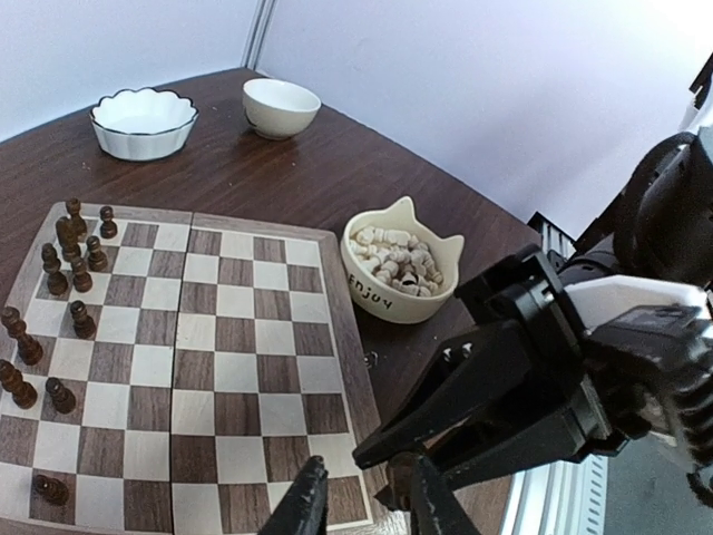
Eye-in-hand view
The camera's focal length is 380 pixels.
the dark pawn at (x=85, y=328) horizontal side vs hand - Left
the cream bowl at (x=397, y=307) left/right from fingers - Right: 0.9 inches
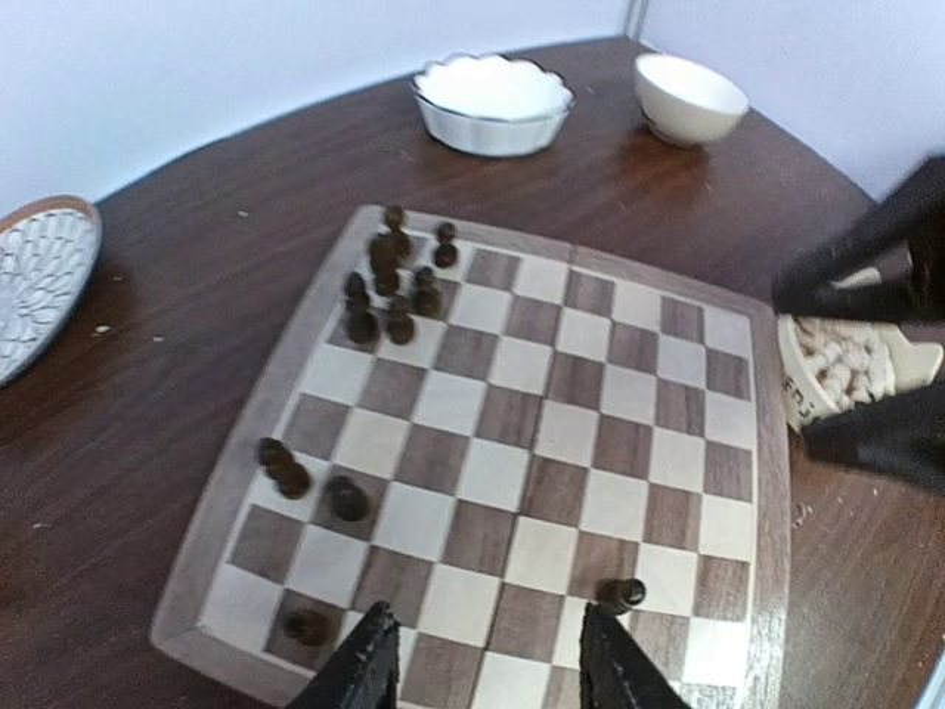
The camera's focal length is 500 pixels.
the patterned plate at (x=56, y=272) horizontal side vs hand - Left
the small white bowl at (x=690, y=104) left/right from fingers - Right: 6.9 inches
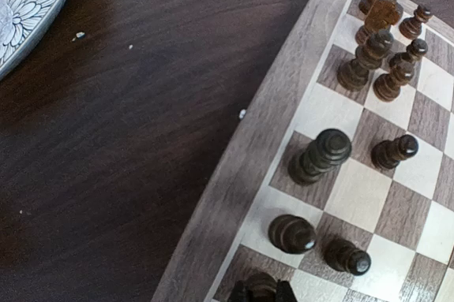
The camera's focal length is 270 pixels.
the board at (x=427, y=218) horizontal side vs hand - Right
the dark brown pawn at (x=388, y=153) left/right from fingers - Right: 2.4 inches
